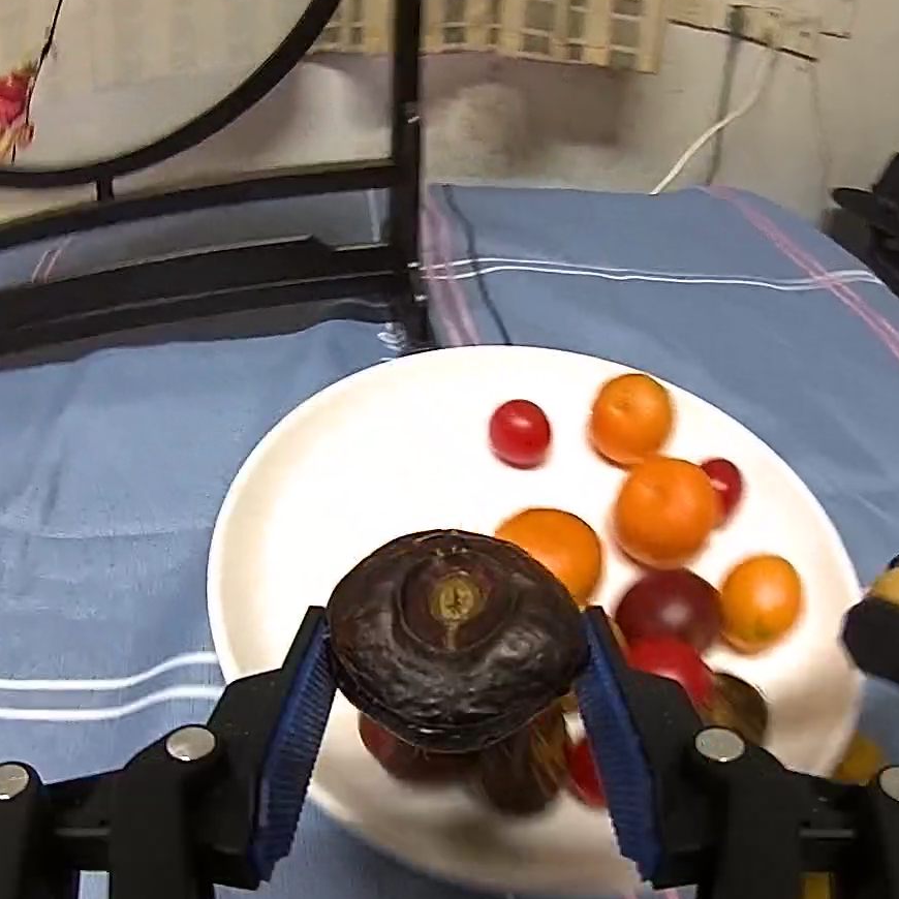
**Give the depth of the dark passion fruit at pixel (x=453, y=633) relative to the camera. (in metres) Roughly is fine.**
0.10 metres.

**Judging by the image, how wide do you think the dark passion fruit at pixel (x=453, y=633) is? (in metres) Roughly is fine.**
I'd estimate 0.04 metres.

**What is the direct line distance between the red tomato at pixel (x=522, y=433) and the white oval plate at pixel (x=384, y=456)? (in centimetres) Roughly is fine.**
Approximately 6 centimetres.

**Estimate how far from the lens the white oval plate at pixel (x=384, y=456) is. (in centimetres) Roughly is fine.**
29 centimetres from the camera.

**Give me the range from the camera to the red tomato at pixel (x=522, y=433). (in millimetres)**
285 millimetres.

